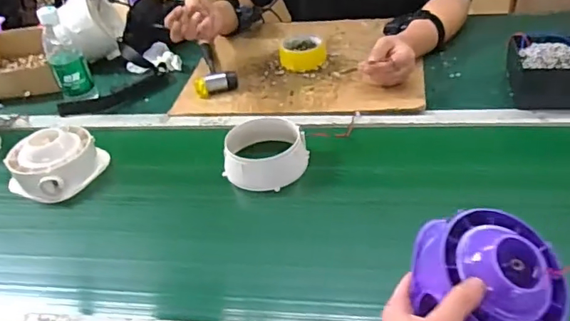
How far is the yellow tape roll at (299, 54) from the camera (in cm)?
104.8
